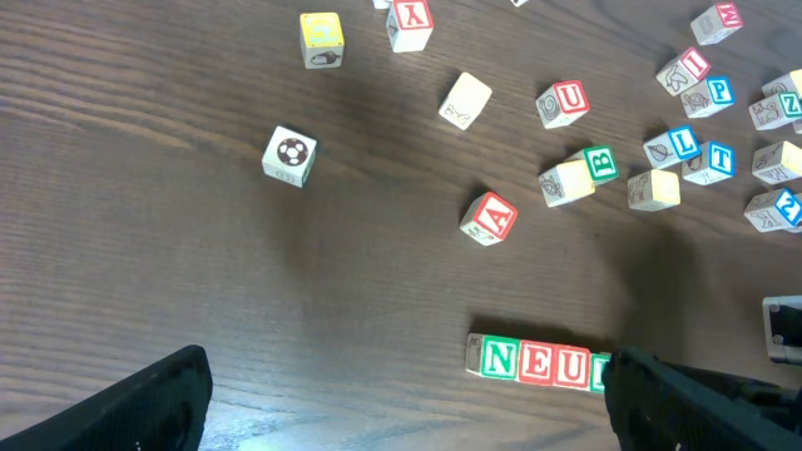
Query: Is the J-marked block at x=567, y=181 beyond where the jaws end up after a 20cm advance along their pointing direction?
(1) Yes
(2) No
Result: 1
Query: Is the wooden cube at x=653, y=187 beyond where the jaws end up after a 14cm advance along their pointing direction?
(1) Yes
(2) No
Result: 1
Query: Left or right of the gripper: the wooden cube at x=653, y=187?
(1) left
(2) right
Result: 2
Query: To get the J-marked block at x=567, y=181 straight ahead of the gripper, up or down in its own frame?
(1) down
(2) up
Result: 1
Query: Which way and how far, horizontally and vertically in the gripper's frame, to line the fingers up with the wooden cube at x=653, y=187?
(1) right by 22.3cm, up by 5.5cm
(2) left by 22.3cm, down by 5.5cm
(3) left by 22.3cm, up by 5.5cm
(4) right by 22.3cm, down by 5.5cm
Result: 4
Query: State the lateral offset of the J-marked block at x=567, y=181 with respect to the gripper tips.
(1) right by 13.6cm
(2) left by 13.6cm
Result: 1
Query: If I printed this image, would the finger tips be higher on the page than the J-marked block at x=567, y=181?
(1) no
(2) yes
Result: 1
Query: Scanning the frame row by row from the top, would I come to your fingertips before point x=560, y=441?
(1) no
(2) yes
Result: 2
